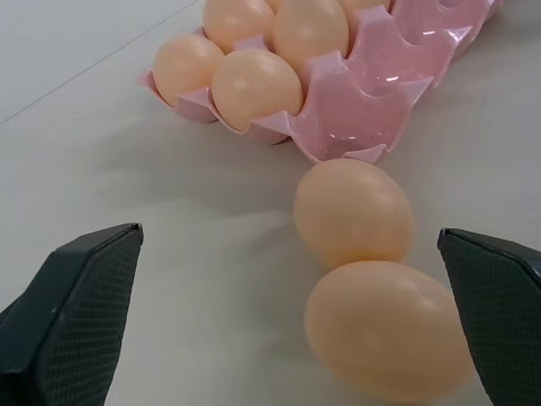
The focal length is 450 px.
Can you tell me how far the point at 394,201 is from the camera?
0.479ft

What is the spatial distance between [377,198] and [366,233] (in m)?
0.01

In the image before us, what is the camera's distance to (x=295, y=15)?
22.6 cm

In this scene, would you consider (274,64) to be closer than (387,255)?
No

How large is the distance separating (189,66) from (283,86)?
57mm

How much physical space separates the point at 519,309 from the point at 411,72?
0.584 ft

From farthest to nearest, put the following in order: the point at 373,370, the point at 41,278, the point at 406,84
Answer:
the point at 406,84 → the point at 373,370 → the point at 41,278

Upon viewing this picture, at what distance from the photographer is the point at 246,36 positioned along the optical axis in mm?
251

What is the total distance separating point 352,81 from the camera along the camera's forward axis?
0.21m

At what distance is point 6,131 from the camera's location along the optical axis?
0.29m

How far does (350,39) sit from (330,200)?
4.88 inches

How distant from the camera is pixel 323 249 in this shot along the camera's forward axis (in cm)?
15.1

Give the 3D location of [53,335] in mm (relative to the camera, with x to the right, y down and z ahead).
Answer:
(-30, 18, 60)

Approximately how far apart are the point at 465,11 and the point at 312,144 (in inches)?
4.46

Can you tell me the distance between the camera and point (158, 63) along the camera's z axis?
237 millimetres

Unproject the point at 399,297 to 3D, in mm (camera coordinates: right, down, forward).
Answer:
(34, 25, 116)

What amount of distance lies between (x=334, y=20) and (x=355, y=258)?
134 mm

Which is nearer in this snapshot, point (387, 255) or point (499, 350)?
point (499, 350)

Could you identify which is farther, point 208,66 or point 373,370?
point 208,66

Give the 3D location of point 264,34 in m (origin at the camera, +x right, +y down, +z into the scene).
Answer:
(-0.003, -0.094, 0.249)

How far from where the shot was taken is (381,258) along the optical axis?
0.14 metres

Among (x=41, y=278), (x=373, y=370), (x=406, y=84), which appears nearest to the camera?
(x=41, y=278)

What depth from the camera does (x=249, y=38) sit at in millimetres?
251
